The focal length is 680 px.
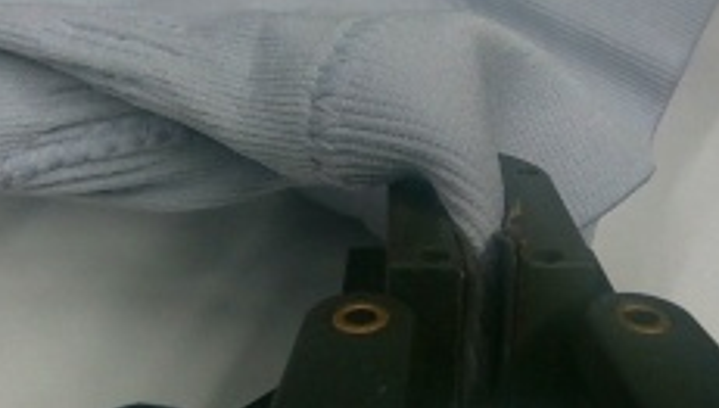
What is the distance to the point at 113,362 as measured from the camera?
0.555ft

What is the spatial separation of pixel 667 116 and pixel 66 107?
0.528ft

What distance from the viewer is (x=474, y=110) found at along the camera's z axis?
0.097 m

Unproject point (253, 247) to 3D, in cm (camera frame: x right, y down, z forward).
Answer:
(-2.8, 1.1, 18.1)

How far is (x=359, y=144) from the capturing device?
0.097 m

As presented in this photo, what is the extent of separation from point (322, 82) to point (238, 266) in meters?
0.093

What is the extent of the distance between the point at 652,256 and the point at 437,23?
4.34 inches

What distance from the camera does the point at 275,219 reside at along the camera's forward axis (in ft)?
0.604

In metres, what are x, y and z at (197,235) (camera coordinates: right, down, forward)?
(-0.043, 0.008, 0.183)

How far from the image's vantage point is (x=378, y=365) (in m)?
0.066

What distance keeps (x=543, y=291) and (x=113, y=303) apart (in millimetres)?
129

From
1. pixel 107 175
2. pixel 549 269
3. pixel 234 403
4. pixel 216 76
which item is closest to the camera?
pixel 549 269

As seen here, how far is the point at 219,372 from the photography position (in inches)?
6.59

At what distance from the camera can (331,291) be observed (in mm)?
175

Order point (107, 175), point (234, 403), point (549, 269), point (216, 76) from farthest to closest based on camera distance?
point (234, 403)
point (107, 175)
point (216, 76)
point (549, 269)

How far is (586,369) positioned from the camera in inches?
2.79

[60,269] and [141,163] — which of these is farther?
[60,269]

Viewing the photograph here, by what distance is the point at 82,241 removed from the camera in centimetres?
18.3

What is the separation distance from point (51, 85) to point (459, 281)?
0.276 feet

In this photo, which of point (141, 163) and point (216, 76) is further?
point (141, 163)

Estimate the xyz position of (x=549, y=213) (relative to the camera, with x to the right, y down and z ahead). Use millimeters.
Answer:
(26, 1, 92)

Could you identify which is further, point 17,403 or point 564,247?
point 17,403

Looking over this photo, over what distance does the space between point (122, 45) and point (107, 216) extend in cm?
8.8
